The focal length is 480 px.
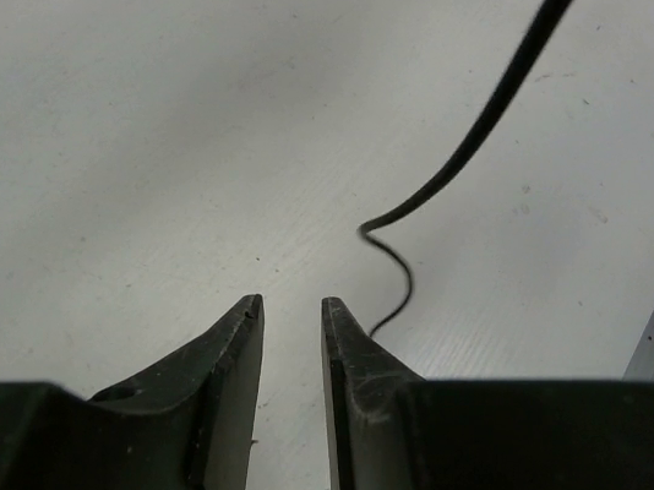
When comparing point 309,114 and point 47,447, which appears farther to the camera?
point 309,114

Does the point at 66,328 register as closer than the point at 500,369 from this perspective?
Yes

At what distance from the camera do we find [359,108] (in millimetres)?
331

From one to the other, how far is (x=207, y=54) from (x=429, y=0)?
182mm

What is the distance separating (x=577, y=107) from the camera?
1.191 feet

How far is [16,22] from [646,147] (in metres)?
0.45

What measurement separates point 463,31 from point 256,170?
0.21m

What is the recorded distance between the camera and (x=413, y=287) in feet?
0.94

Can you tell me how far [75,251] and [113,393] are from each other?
21.6cm

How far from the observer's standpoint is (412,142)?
0.33m

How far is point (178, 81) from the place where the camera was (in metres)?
0.32

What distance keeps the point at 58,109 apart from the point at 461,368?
0.29m

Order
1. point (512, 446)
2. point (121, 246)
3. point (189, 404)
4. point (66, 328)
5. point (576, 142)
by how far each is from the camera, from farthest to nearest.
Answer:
point (576, 142)
point (121, 246)
point (66, 328)
point (189, 404)
point (512, 446)

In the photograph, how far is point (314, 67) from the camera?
13.35 inches

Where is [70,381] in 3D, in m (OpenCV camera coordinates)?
(-0.130, 0.069, 0.235)

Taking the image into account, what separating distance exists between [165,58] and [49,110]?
0.08m

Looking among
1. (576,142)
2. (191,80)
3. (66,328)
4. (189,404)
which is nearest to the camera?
(189,404)

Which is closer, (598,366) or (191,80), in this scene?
(598,366)

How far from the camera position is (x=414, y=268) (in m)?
0.29

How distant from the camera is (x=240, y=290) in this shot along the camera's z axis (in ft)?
0.88

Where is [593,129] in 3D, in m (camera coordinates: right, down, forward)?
(0.194, -0.084, 0.357)

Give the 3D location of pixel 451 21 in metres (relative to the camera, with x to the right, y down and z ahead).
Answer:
(0.096, -0.174, 0.378)

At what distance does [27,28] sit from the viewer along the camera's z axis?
0.31 meters
